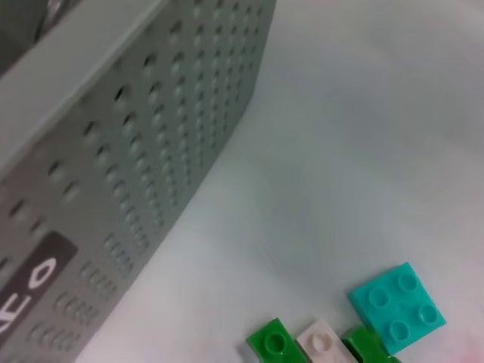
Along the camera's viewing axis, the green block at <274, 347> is 0.193 meters out.
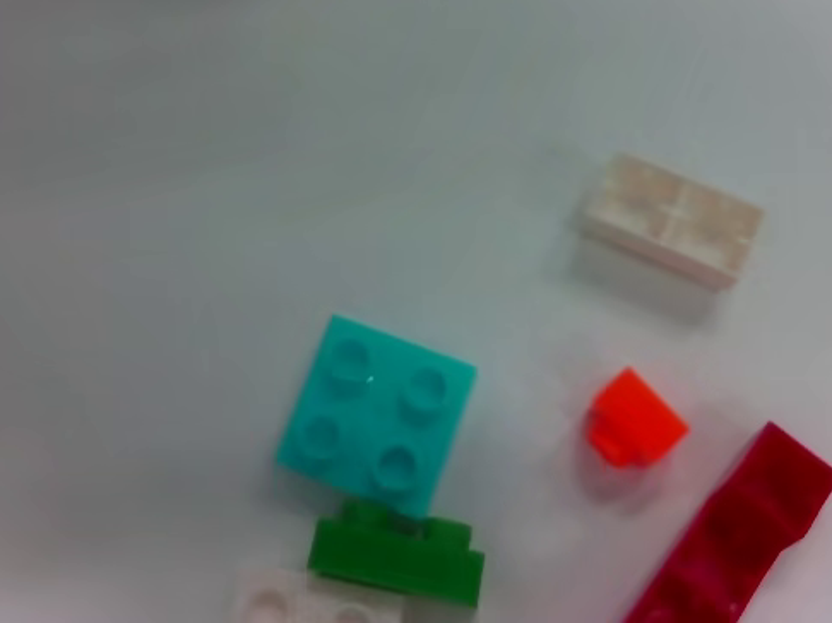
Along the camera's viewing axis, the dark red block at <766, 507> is 0.186 meters out.
